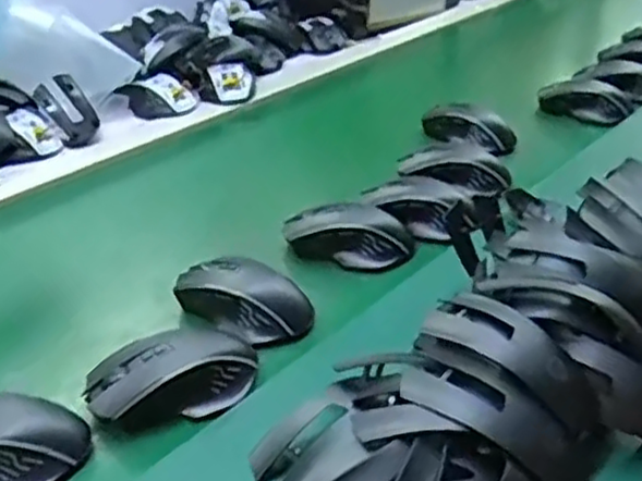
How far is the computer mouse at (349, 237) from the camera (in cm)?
69.8
